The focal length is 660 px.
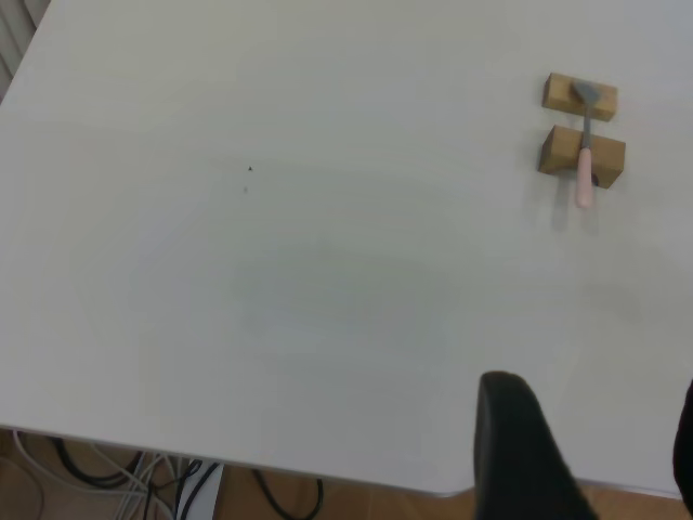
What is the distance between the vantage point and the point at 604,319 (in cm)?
51.5

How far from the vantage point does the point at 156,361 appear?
1.553ft

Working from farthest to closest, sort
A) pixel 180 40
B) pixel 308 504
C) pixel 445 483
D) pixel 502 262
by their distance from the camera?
pixel 308 504 → pixel 180 40 → pixel 502 262 → pixel 445 483

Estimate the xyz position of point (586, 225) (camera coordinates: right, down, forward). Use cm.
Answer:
(19.2, -3.5, 55.1)

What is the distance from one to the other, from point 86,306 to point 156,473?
90.8 cm

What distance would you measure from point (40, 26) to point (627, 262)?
547 millimetres

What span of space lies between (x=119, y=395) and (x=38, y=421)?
5.4 centimetres

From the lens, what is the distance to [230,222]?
20.73 inches

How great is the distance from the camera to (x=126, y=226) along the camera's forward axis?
0.52 m

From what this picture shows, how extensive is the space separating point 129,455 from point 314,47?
0.98 m

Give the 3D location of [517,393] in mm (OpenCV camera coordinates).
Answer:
(28, 22, 113)

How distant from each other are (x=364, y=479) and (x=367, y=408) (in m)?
0.05

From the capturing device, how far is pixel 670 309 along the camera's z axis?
0.52m

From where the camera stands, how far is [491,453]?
0.10 metres

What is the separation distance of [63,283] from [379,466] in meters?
0.27

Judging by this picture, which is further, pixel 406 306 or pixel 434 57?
pixel 434 57

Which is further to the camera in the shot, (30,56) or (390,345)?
(30,56)

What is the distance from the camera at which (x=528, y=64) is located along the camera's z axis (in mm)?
623

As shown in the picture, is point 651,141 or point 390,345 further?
point 651,141

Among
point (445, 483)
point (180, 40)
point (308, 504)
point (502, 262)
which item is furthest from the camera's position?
point (308, 504)

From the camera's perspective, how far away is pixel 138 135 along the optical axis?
0.56 m

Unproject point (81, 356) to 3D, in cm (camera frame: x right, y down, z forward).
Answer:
(-19.1, 6.3, 47.1)

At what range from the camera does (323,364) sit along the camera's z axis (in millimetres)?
481
